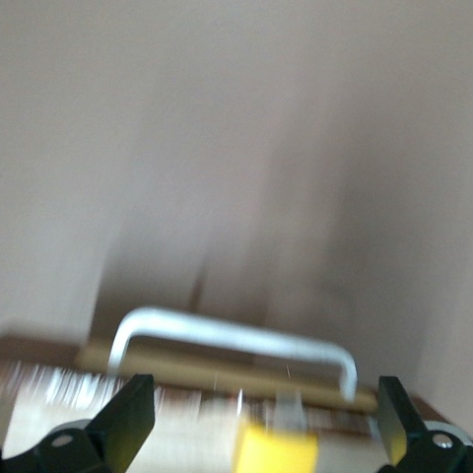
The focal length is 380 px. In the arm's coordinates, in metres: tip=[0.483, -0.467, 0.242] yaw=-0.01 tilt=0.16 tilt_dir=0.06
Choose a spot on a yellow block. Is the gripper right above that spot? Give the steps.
Yellow block: at (264, 450)
Where the gripper would land: (244, 281)
Offset right in the picture: about 0.005 m
Offset up in the picture: about -0.085 m
Picture right, in the arm's axes = (cos(yaw), sin(yaw)) = (cos(-0.01), sin(-0.01)) = (1.000, -0.010)
Picture up, in the arm's axes = (-sin(yaw), cos(yaw)) = (0.010, 1.000)
Move = offset right * picture right + offset up * picture up = 0.005 * (1.000, -0.010) + (-0.085) * (0.010, 1.000) = (0.004, -0.085) m
Goal = tip + move = (0.483, -0.467) + (0.004, -0.085) = (0.487, -0.552) m
Distance to move = sqrt(0.004^2 + (-0.085)^2) = 0.085 m
Lined up (within 0.02 m)? 0.085 >= 0.02, so no
